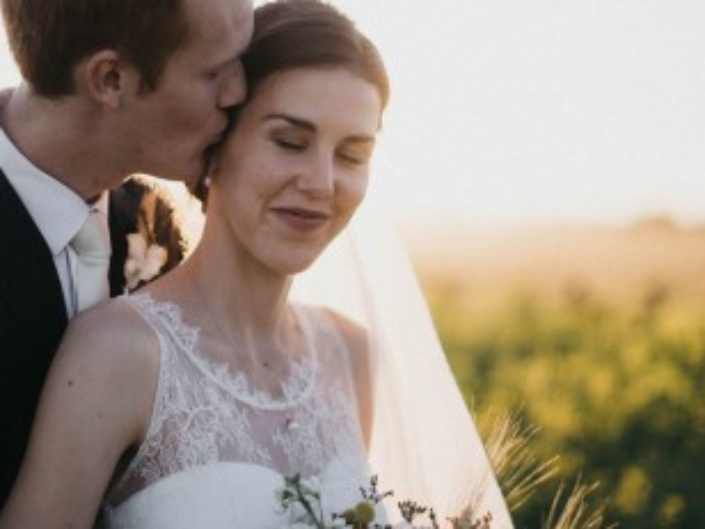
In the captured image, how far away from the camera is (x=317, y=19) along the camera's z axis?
309cm

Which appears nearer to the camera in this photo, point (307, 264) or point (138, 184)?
point (307, 264)

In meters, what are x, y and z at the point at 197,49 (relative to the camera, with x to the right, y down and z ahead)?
(-0.41, -0.57, 2.96)

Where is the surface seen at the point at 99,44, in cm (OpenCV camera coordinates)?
(-66, -57, 292)

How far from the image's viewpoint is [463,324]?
43.3ft

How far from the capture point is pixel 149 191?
3625mm

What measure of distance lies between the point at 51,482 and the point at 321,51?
1308 millimetres

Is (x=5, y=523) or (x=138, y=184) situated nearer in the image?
(x=5, y=523)

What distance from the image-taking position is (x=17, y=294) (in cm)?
268

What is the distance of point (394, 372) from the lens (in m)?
3.84

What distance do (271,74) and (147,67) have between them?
33 centimetres

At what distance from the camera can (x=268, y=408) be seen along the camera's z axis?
9.96 feet

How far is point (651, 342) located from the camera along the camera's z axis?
483 inches

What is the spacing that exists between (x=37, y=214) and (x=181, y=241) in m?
0.75

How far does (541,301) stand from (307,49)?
1226 centimetres

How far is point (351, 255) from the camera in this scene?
3897 mm

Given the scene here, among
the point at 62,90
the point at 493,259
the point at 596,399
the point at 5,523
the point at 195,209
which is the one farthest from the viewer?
the point at 493,259

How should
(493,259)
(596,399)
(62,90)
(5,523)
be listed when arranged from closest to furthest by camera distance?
(5,523)
(62,90)
(596,399)
(493,259)

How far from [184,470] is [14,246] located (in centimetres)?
68

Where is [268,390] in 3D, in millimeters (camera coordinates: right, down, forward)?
(-228, 341, 3094)

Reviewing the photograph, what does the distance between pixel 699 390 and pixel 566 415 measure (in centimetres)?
194

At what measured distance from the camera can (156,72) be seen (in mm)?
2957

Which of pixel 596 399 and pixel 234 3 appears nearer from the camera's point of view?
pixel 234 3
